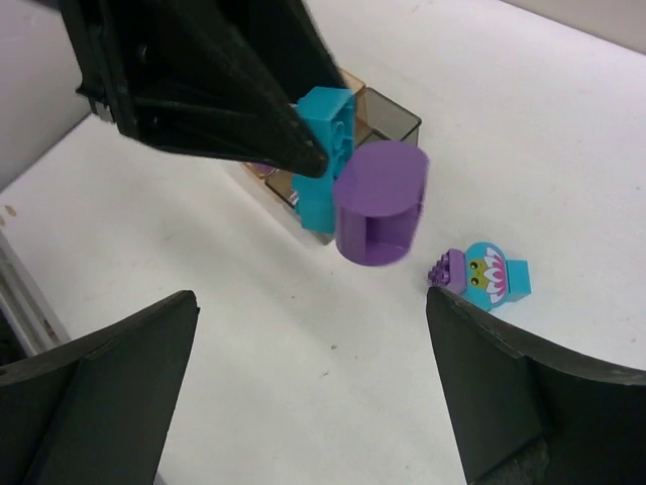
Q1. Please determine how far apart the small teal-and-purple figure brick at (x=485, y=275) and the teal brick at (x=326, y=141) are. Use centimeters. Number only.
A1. 24.9

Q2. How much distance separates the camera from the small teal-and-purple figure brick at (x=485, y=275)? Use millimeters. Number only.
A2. 359

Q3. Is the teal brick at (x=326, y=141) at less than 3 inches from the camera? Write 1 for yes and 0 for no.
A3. 0

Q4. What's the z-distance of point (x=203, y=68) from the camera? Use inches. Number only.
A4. 5.8

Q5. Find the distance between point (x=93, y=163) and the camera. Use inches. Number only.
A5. 22.5

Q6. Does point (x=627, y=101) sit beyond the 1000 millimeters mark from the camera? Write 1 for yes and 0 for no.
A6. 0

